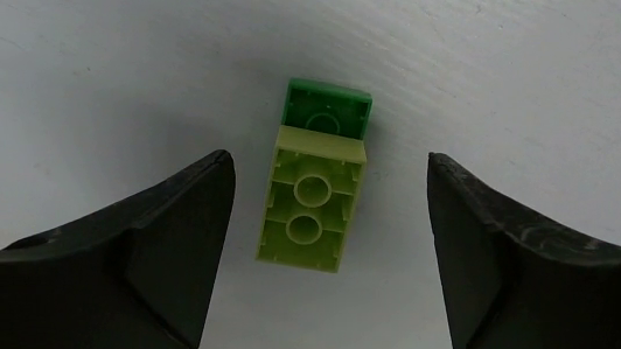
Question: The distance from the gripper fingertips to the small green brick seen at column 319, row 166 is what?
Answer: Looks like 0.015 meters.

